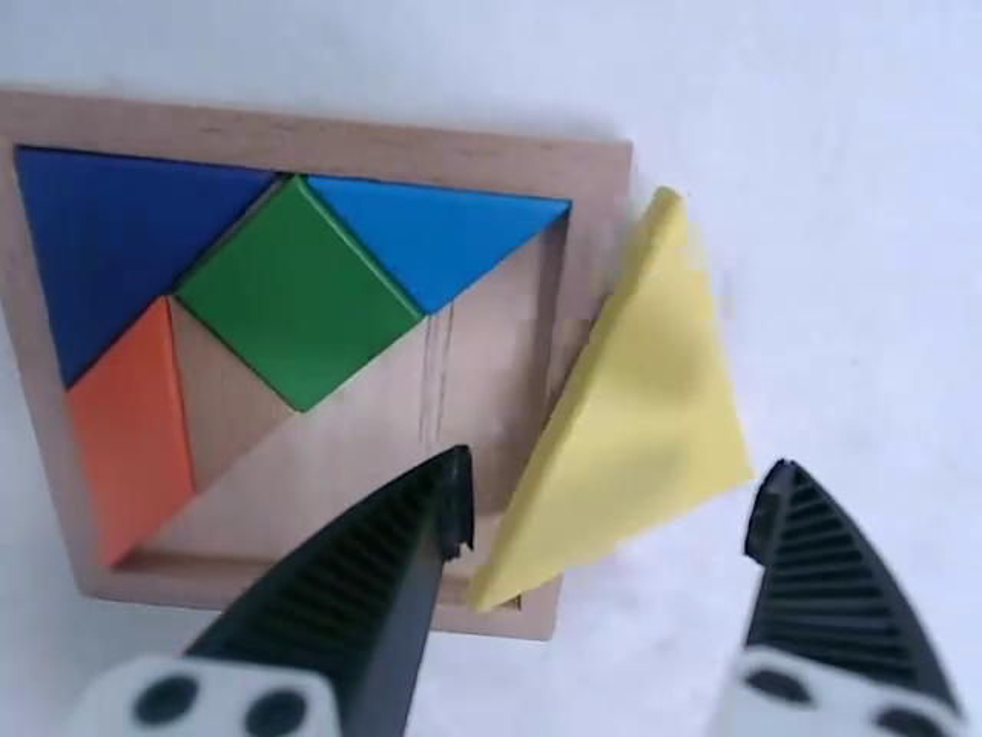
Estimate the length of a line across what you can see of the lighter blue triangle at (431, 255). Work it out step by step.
Physical size ~ 2.5 cm
Edge pixels: (426, 312), (438, 188)
Apparent size = sqrt((438 - 426)**2 + (312 - 188)**2) = 125 px
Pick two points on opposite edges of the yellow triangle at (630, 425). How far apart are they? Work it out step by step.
Physical size ~ 4.8 cm
Edge pixels: (561, 394), (747, 479)
Apparent size = sqrt((747 - 561)**2 + (479 - 394)**2) = 205 px
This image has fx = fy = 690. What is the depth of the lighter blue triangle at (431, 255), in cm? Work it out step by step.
Depth = focal length * physical size / apparent size = 690 * 2.5 / 125 = 13.8 cm
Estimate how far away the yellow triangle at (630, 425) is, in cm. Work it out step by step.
Depth = focal length * physical size / apparent size = 690 * 4.8 / 205 = 16.2 cm
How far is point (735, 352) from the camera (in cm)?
14.5
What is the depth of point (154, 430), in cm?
15.3
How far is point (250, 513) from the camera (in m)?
0.170
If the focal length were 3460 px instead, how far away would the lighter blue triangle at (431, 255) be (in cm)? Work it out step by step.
Depth = focal length * physical size / apparent size = 3460 * 2.5 / 125 = 69.2 cm
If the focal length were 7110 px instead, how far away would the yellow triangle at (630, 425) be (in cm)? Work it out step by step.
Depth = focal length * physical size / apparent size = 7110 * 4.8 / 205 = 166.5 cm
